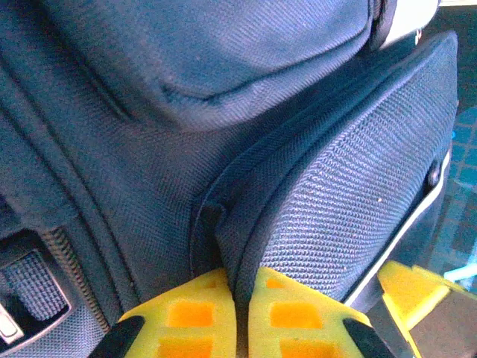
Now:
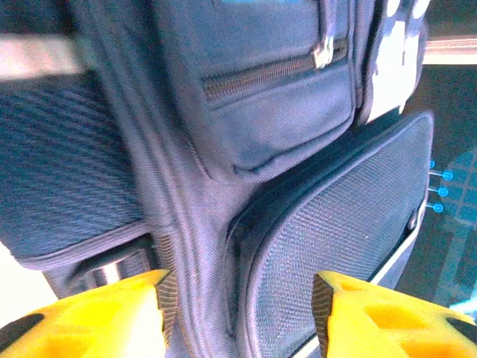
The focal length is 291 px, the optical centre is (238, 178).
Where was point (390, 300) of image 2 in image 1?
on the gripper
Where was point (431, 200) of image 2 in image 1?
hidden
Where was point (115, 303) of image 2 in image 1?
on the gripper
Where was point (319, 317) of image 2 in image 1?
on the gripper
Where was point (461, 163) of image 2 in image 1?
[465, 121]
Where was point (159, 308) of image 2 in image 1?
on the gripper
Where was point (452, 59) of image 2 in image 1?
[462, 0]
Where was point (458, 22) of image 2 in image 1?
out of view
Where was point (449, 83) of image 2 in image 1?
[455, 29]
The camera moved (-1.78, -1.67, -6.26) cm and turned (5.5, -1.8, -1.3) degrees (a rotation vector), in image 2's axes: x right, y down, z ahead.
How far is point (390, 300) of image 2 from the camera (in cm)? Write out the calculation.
Same point in image 1: it moves with the camera, so can't triangulate
Depth by eye ≈ 7.0 cm
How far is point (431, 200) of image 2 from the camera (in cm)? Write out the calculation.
Same point in image 1: hidden, so can't triangulate
Depth by eye ≈ 64.6 cm
